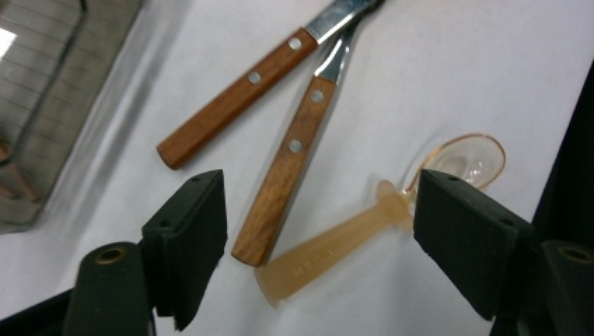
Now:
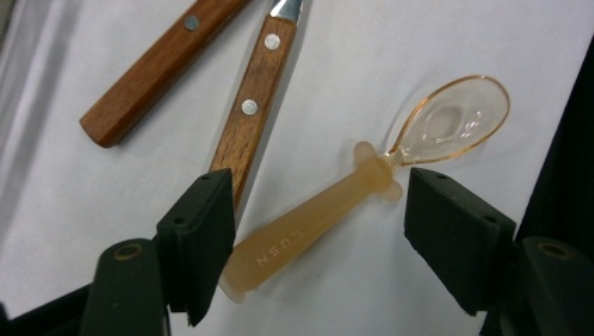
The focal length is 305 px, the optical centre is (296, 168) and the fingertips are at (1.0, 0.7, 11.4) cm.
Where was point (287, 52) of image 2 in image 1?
[327, 105]
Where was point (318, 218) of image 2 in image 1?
[345, 241]
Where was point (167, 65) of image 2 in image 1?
[232, 108]
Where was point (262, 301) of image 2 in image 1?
[293, 312]
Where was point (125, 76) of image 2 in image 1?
[198, 114]
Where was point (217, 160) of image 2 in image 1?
[266, 186]
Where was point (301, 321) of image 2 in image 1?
[326, 331]
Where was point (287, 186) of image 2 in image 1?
[320, 213]
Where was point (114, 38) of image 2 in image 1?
[188, 83]
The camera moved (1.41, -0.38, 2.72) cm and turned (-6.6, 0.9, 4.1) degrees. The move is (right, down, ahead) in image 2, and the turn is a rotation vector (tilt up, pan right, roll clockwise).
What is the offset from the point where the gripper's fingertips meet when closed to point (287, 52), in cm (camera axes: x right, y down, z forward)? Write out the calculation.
Match in image 1: (327, 105)
Lens distortion: small
Without the rotation = (327, 105) rotated by (6.6, -0.9, -4.1) degrees = (317, 65)
Disparity in x = 317 - 287 = 30 px
Pixels from centre = 317 - 296 = 21 px
Depth = (focal length * move right - pixels from centre * move ahead) / disparity = (305 * 1.41 - 21 * 2.72) / 30 = (430.05 - 57.12) / 30 = 372.93 / 30 = 12.4 cm
Right of the camera = (x - centre x) * depth / focal length = (287 - 296) * 12.4 / 305 = -0.4 cm
Down from the camera = (y - centre y) * depth / focal length = (52 - 168) * 12.4 / 305 = -4.7 cm
Offset = (right, down, depth) - fingertips = (-0.4, -4.7, 12.4) - (1.0, 0.7, 11.4) = (-1.4, -5.4, 1.0) cm
Between the fingers? no
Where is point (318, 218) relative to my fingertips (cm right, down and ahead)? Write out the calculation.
Match in image 1: (345, 241)
Lens distortion: small
Without the rotation = (345, 241) rotated by (6.6, -0.9, -4.1) degrees = (343, 201)
Disparity in x = 343 - 318 = 25 px
Pixels from centre = 343 - 296 = 47 px
Depth = (focal length * move right - pixels from centre * move ahead) / disparity = (305 * 1.41 - 47 * 2.72) / 25 = (430.05 - 127.84) / 25 = 302.21 / 25 = 12.1 cm
Right of the camera = (x - centre x) * depth / focal length = (318 - 296) * 12.1 / 305 = 0.9 cm
Down from the camera = (y - centre y) * depth / focal length = (218 - 168) * 12.1 / 305 = 2.0 cm
Offset = (right, down, depth) - fingertips = (0.9, 2.0, 12.1) - (1.0, 0.7, 11.4) = (-0.1, 1.3, 0.7) cm
Between the fingers? maybe
